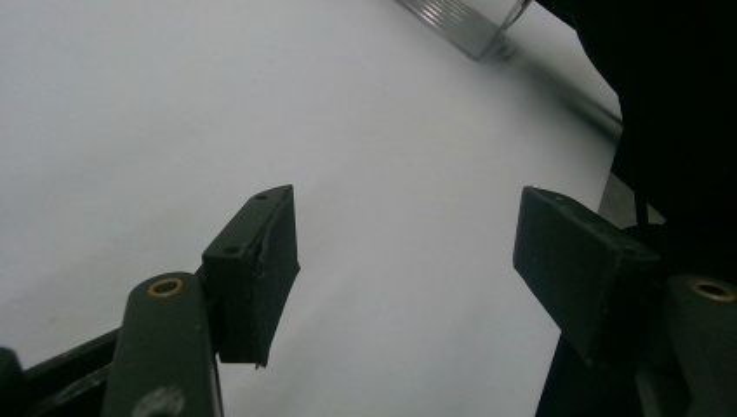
Q1. In this picture, how far from the camera is the surface at (454, 346)?
[1] 19.2 cm [2] 11.5 cm
A1. 1

Q2. In this picture, how far from the camera is the surface at (186, 86)?
[1] 34.0 cm [2] 83.8 cm [3] 21.6 cm [4] 53.3 cm
A2. 3

Q3. In this picture, how far from the camera is the surface at (204, 381)?
[1] 5.0 cm [2] 10.9 cm
A3. 1

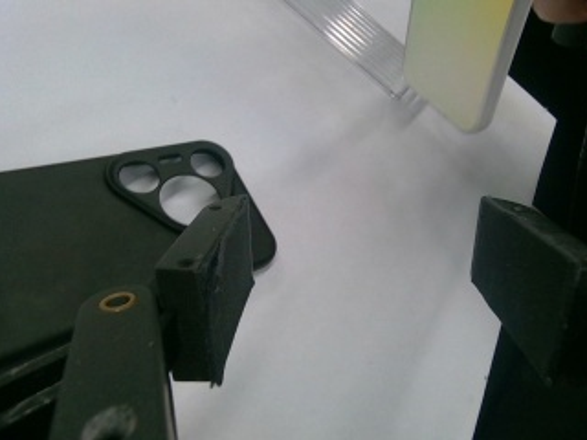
Q4. In this picture, how far from the camera is the surface at (426, 198)?
[1] 60.8 cm [2] 29.2 cm [3] 14.1 cm
A4. 2

Q5. In this picture, how far from the camera is the surface at (173, 162)?
[1] 36.7 cm [2] 20.4 cm
A5. 2

Q6. In this picture, how far from the camera is the surface at (520, 301)?
[1] 7.6 cm [2] 15.4 cm
A6. 1

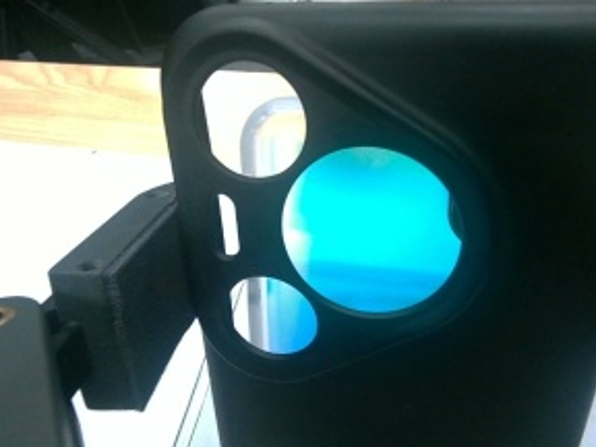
Q7. In this picture, how far from the camera is the black phone case at (557, 276)?
[1] 5.3 cm [2] 14.9 cm [3] 10.6 cm [4] 7.5 cm
A7. 4

Q8. In this picture, how far from the camera is the surface at (377, 419)?
[1] 9.3 cm [2] 5.7 cm
A8. 1

Q9. In this picture, how far from the camera is the surface at (586, 19)?
[1] 9.1 cm [2] 4.1 cm [3] 6.1 cm
A9. 3

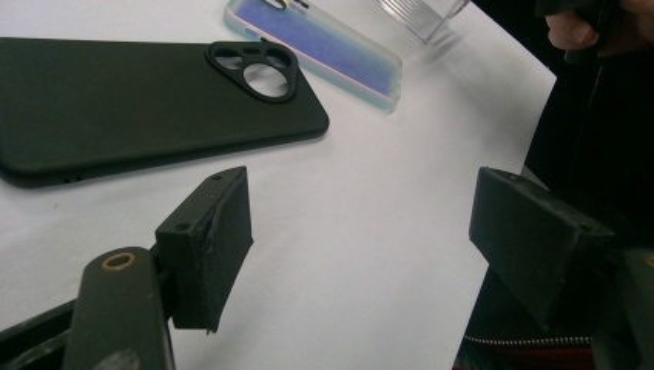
Q10. In this picture, how far from the camera is the black phone case at (138, 107)?
[1] 16.3 cm [2] 8.0 cm [3] 3.9 cm
A10. 1

Q11. In this picture, how far from the camera is the iridescent pink-orange phone case at (323, 47)?
[1] 75.9 cm [2] 125.8 cm [3] 45.8 cm [4] 27.7 cm
A11. 4

Q12. In this picture, how far from the camera is the surface at (198, 25)?
[1] 22.7 cm [2] 8.1 cm [3] 13.5 cm
A12. 1

